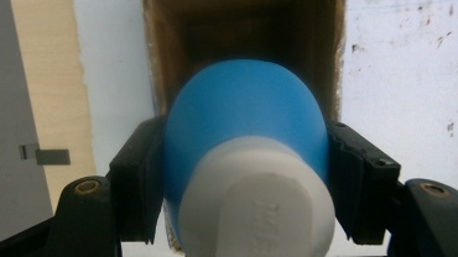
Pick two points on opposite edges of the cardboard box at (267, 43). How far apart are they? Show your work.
Physical size ~ 9.8 cm
Endpoints: (147, 43), (341, 43)
Apparent size = 341 - 147 = 194 px
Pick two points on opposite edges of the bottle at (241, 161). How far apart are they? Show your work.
Physical size ~ 5.3 cm
Endpoints: (164, 161), (327, 161)
Apparent size = 327 - 164 = 163 px
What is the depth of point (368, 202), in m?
0.07
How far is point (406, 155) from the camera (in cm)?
31.0
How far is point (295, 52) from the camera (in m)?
0.20
